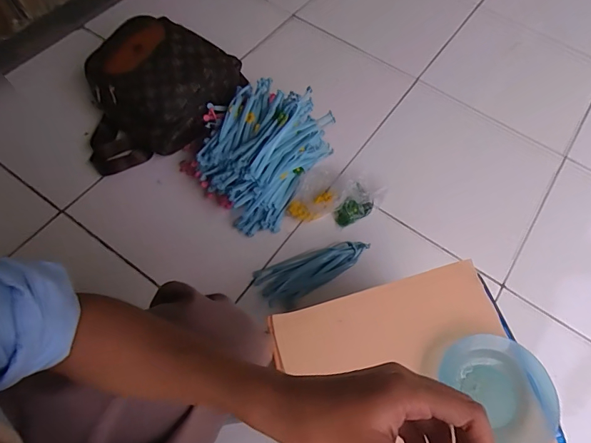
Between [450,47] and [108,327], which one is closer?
[108,327]

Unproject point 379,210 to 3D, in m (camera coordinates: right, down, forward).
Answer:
(0.171, -0.022, 0.822)

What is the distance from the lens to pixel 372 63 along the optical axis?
40.21 inches

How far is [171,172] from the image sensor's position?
842 millimetres

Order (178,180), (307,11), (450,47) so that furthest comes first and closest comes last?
(450,47) → (307,11) → (178,180)

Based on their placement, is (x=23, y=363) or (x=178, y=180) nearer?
(x=23, y=363)

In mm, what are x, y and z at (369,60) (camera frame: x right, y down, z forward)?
(186, -407, 1020)

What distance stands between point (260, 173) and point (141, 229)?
11.04 inches

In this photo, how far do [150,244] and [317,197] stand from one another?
0.352m

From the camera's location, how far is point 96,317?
1.005 ft

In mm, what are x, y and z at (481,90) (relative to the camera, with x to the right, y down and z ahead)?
(641, -453, 1397)

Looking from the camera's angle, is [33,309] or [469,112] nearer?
[33,309]

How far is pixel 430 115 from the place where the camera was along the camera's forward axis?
973mm

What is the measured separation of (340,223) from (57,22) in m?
0.806

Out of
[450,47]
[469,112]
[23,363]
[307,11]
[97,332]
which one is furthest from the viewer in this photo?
[450,47]

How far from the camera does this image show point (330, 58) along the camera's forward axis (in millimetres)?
1023

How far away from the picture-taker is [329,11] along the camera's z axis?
1.193 m

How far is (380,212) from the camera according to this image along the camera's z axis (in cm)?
82.2

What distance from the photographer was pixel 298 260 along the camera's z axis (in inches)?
30.31

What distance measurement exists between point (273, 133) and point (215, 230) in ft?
0.754

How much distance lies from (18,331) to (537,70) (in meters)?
1.525

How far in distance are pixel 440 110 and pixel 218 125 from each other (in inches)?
21.06

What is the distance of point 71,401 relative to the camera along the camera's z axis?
34.9 cm
